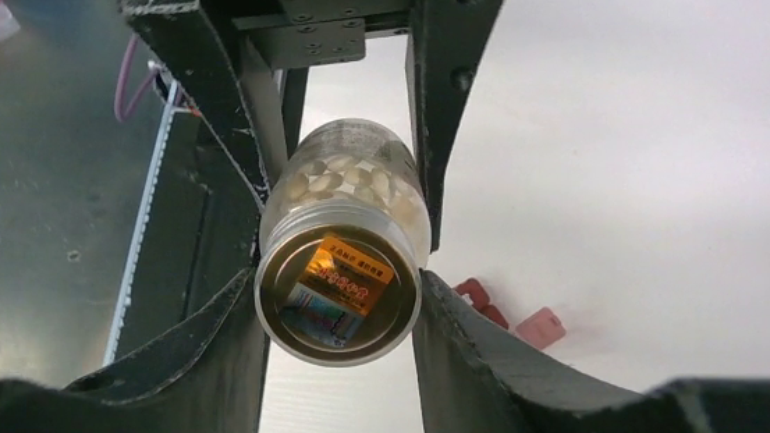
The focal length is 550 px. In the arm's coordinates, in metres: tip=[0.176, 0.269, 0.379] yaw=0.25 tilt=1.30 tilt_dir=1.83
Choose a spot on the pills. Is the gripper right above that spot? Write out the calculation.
Pills: at (344, 181)
Where the gripper would land: (340, 282)
Offset right in the picture ≈ 0.002 m
Offset up in the picture ≈ 0.022 m
Picture right, in the arm's axes = (cos(yaw), sin(yaw)) = (cos(0.25), sin(0.25)) = (0.969, 0.247)
Picture up, in the arm's axes = (-sin(yaw), cos(yaw)) = (-0.247, 0.969)
Move = offset right × picture right + offset up × picture up = 0.002 × (0.969, 0.247) + 0.022 × (-0.247, 0.969) = (-0.003, 0.022) m
New position = tip + move = (0.176, 0.269) + (-0.003, 0.022) = (0.173, 0.291) m
Distance to move = √((-0.003)² + 0.022²) = 0.022 m
Lined up (within 0.02 m)? 0.022 ≥ 0.02, so no
